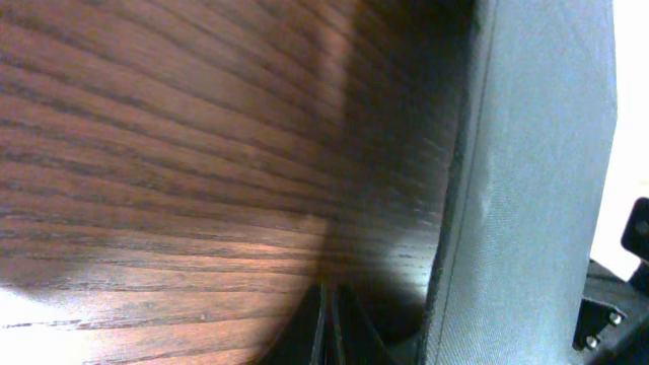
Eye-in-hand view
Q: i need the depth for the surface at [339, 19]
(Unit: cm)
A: Estimated at 9.3 cm.
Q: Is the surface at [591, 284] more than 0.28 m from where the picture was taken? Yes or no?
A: no
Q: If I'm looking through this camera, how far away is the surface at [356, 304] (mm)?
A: Close to 77 mm.
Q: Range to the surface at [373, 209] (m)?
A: Roughly 0.141 m from the viewpoint.
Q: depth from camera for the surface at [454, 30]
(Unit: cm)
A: That's 12.9 cm.
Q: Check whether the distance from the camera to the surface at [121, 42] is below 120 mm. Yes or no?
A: yes
